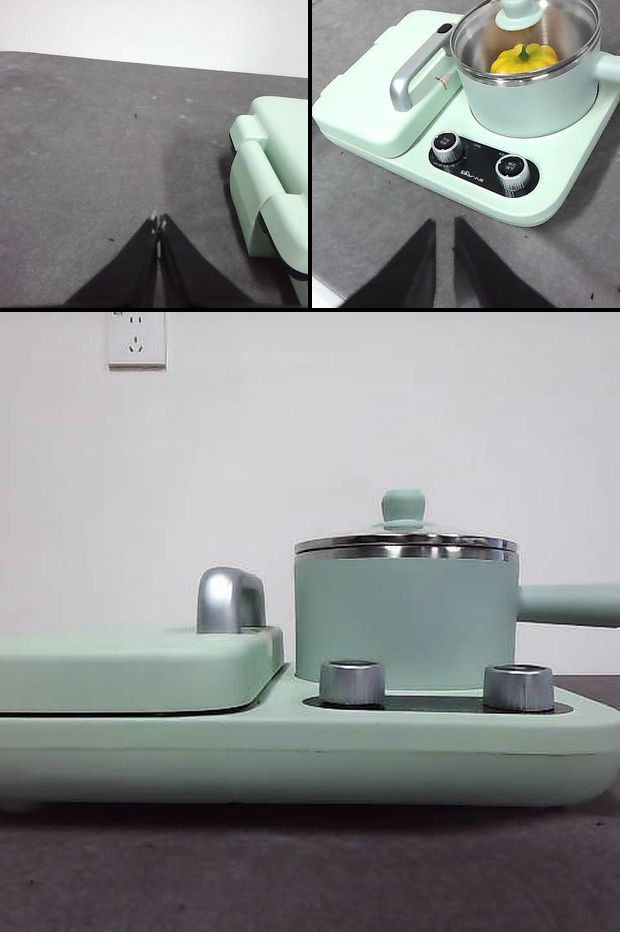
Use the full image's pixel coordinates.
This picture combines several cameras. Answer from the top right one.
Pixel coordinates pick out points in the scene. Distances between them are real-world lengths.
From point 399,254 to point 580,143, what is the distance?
13.75 inches

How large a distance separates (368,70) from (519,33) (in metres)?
0.224

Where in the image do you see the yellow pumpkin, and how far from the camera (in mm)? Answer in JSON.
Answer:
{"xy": [525, 59], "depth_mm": 441}

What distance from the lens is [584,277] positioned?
38.2 centimetres

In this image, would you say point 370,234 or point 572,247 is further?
point 370,234

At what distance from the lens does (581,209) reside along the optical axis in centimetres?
42.7

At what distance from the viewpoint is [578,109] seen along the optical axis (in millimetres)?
422

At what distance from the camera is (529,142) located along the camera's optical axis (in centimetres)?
43.2

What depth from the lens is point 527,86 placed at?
37.6cm

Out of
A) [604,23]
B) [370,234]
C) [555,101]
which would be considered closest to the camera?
[555,101]

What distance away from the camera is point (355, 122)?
47.4cm

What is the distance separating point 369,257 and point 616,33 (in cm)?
48.3

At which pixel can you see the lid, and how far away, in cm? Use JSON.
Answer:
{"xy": [519, 7], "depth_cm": 38.1}

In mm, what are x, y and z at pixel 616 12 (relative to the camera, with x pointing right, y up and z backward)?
(241, 229, -626)

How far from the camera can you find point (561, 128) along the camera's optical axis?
16.97 inches

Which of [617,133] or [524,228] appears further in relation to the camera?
[617,133]

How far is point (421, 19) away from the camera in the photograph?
1.901ft

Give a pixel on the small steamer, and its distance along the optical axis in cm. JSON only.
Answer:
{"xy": [538, 100], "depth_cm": 39.1}

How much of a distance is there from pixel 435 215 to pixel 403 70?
0.180 m

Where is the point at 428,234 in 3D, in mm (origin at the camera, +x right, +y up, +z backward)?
(-11, -23, -109)
